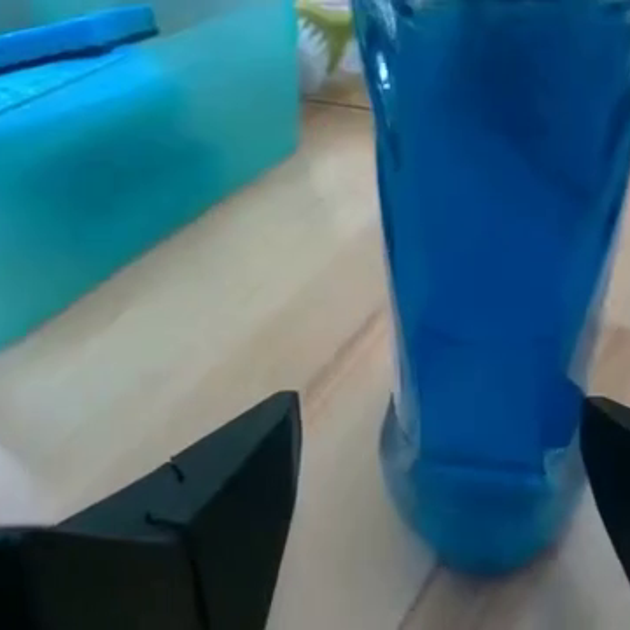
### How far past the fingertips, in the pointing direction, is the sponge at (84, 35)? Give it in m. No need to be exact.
0.18 metres

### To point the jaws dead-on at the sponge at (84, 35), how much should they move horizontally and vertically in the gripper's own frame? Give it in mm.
left by 147 millimetres and up by 89 millimetres

